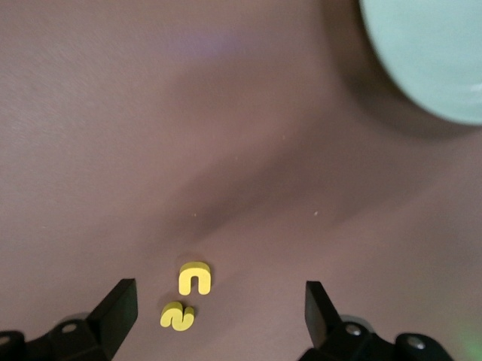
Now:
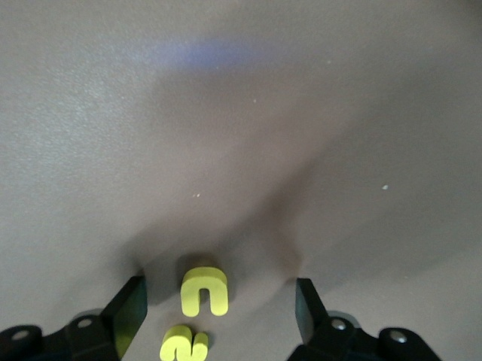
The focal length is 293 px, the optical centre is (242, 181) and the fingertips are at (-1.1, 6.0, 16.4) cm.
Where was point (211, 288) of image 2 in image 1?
[200, 276]
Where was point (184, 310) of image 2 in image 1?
[180, 291]
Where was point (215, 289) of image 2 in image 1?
[203, 276]
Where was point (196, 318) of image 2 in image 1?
[188, 296]
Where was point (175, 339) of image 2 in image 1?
[171, 311]
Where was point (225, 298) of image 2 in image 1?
[209, 282]
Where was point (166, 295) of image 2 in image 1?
[164, 281]
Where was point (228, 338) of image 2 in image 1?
[209, 310]
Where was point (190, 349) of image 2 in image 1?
[182, 317]
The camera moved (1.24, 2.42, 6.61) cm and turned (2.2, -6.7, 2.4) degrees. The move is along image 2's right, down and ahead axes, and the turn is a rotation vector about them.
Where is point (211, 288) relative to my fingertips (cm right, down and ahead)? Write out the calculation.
In image 1: (200, 276)
Lens distortion: small
With the camera's turn undone = (200, 276) rotated by (-2.2, 6.7, -2.4) degrees = (238, 289)
Parallax in x = 238 - 211 = 27 px
Pixels from centre = 238 - 242 = -4 px
Depth = (focal length * move right - pixels from centre * move ahead) / parallax = (293 * 1.24 - (-4) * 6.61) / 27 = (363.32 - (-26.44)) / 27 = 389.76 / 27 = 14.4 cm
Right of the camera = (x - centre x) * depth / focal length = (211 - 242) * 14.4 / 293 = -1.5 cm
Down from the camera = (y - centre y) * depth / focal length = (288 - 181) * 14.4 / 293 = 5.3 cm
Offset = (right, down, depth) - fingertips = (-1.5, 5.3, 14.4) - (-1.1, 6.0, 16.4) = (-0.4, -0.7, -2.0) cm
Between the fingers? yes
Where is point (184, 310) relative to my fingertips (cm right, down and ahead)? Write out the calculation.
In image 1: (180, 291)
Lens distortion: small
With the camera's turn undone = (180, 291) rotated by (-2.2, 6.7, -2.4) degrees = (219, 304)
Parallax in x = 219 - 184 = 35 px
Pixels from centre = 219 - 242 = -23 px
Depth = (focal length * move right - pixels from centre * move ahead) / parallax = (293 * 1.24 - (-23) * 6.61) / 35 = (363.32 - (-152.03)) / 35 = 515.35 / 35 = 14.7 cm
Right of the camera = (x - centre x) * depth / focal length = (184 - 242) * 14.7 / 293 = -2.9 cm
Down from the camera = (y - centre y) * depth / focal length = (310 - 181) * 14.7 / 293 = 6.5 cm
Offset = (right, down, depth) - fingertips = (-2.9, 6.5, 14.7) - (-1.1, 6.0, 16.4) = (-1.8, 0.5, -1.7) cm
Between the fingers? yes
